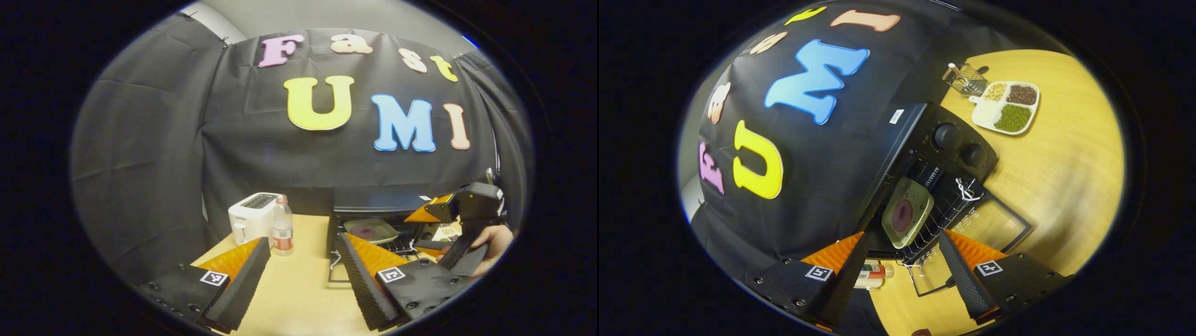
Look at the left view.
From the lens, the open oven at (377, 208) is about 14.1 in away.
distance from the white toaster at (253, 218) to the spot at (236, 91) is roughly 30.7 in
From the camera's viewpoint, the closer of the spot at (224, 275) and the white toaster at (253, 218) is the spot at (224, 275).
The spot at (419, 246) lies at roughly 12.4 in from the camera.
The distance of the spot at (224, 275) from the open oven at (377, 208) is about 15.3 in.
The spot at (236, 91) is at a depth of 29.7 in.
